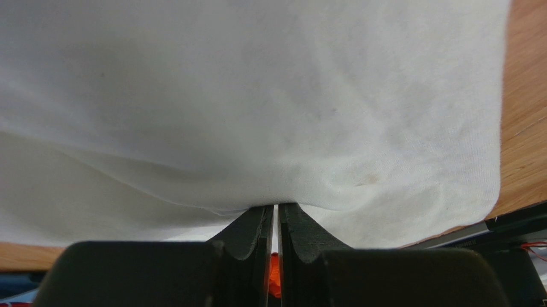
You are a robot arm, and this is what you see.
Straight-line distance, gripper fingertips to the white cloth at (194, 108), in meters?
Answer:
That's about 0.077 meters.
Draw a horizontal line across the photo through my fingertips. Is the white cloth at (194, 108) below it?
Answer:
No.
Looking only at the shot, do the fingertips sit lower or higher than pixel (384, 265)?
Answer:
In the shot, the fingertips appear higher than pixel (384, 265).
